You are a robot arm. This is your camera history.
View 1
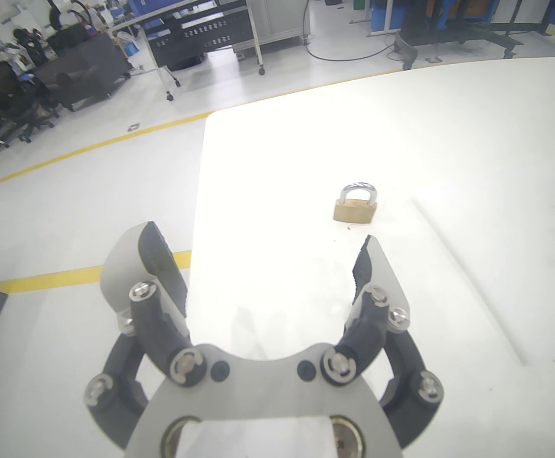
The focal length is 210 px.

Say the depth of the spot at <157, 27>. 178 cm
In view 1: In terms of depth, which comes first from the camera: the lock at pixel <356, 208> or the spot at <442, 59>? The lock at pixel <356, 208>
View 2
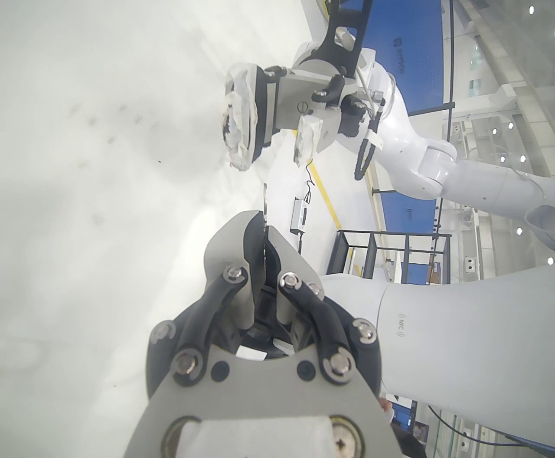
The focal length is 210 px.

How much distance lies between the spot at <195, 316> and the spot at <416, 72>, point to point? 324 cm
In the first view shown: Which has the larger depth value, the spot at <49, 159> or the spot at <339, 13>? The spot at <339, 13>
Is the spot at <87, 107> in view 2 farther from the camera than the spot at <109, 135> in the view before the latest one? No
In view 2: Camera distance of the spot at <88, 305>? 16 cm
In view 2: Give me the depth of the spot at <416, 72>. 219 cm
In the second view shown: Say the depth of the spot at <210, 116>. 25 cm
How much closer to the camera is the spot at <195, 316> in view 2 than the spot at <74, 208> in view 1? 146 cm
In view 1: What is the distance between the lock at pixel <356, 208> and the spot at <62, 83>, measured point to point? 411 cm
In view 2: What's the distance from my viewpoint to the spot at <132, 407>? 19 cm
